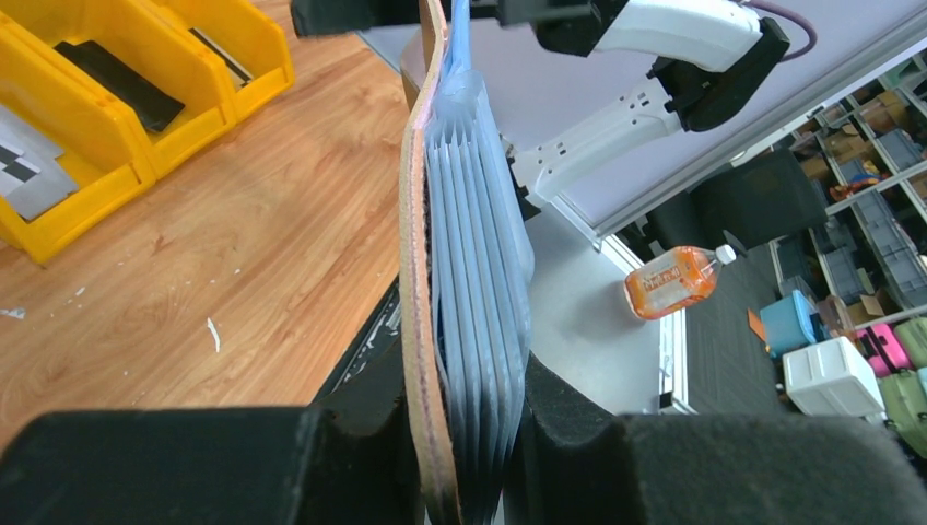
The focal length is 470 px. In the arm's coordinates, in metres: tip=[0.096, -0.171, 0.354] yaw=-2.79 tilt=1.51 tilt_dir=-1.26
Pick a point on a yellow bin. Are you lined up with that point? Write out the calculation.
Yellow bin: pixel (87, 125)
Where the gripper would land if it went straight down: (219, 490)
Gap right in the image ~ -0.198 m
Gap up in the image ~ 0.254 m
Image right, in the arm's axes = (cos(yaw), sin(yaw)) = (cos(-2.79), sin(-2.79)) = (-0.939, -0.344)
Image up, in the arm's axes = (-sin(yaw), cos(yaw)) = (0.344, -0.939)
Move = gap right * image right + gap up * image up = -0.198 * (-0.939, -0.344) + 0.254 * (0.344, -0.939) = (0.273, -0.170) m
Goal = tip + move = (0.096, -0.171) + (0.273, -0.170) = (0.369, -0.341) m
Length of the move = sqrt(0.273**2 + (-0.170)**2) = 0.322 m
Lined up (within 0.02 m)? 0.322 >= 0.02, so no
